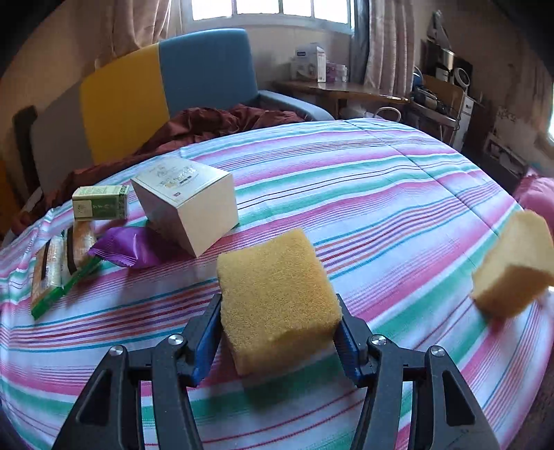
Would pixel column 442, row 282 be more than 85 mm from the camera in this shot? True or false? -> true
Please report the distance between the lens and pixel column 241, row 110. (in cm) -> 51.3 cm
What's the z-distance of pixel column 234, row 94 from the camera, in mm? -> 698 mm
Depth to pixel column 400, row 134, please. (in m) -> 0.355 m
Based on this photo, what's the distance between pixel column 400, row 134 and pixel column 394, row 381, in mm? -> 467 mm
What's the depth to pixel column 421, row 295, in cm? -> 12.2 cm
